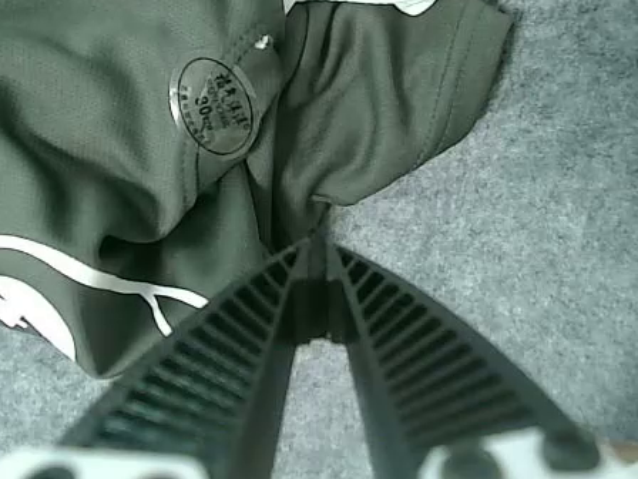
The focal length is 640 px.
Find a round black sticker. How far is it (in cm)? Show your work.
Position in the image: (214, 101)
Opposite edges: (184, 69), (245, 144)
Size in the image = √((245 - 184)² + (144 - 69)²) = 97 px
True size ≈ 3.0 cm
Distance from the camera = focal length · true size / size in the image = 640 · 3.0 / 97 = 19.8 cm
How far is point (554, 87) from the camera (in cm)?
23.1
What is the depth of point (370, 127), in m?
0.228
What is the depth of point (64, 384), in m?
0.286
